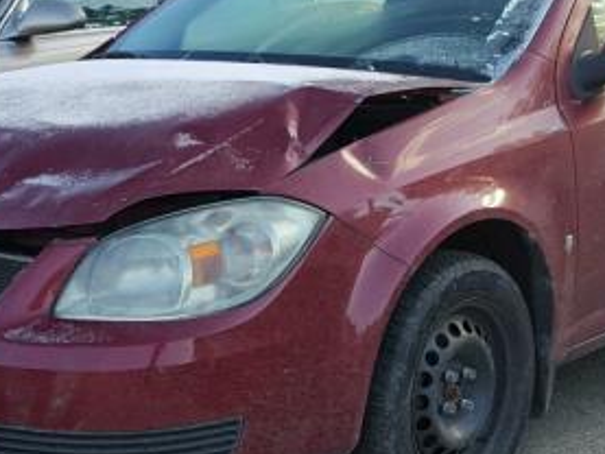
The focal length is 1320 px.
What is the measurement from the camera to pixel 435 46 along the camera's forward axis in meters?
3.66

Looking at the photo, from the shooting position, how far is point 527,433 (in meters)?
3.81

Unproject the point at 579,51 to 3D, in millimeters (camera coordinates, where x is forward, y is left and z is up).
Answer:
(3639, -767, 486)

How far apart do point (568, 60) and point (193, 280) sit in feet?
4.61

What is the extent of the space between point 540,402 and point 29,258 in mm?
1471

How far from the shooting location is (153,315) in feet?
8.90

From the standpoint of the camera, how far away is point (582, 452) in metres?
3.75

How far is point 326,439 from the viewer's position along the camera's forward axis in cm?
289

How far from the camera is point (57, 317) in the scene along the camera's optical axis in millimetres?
2710

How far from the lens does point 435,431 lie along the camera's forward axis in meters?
3.19

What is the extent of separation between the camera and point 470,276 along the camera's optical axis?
316 cm

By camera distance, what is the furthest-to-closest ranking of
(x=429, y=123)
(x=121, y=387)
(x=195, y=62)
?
(x=195, y=62)
(x=429, y=123)
(x=121, y=387)

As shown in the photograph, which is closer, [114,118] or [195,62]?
[114,118]

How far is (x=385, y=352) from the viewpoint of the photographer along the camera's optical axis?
118 inches

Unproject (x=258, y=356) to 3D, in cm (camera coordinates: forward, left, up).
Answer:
(274, 9, -27)

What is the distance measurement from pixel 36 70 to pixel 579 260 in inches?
64.3

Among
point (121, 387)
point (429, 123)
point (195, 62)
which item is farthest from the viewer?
point (195, 62)

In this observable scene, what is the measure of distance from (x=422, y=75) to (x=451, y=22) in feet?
0.96

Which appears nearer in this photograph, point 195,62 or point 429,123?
point 429,123

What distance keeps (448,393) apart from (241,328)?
720 millimetres

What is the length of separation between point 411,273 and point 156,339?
635 millimetres

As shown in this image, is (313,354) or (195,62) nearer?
(313,354)

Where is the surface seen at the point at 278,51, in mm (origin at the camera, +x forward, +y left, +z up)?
(3861, 70, 514)
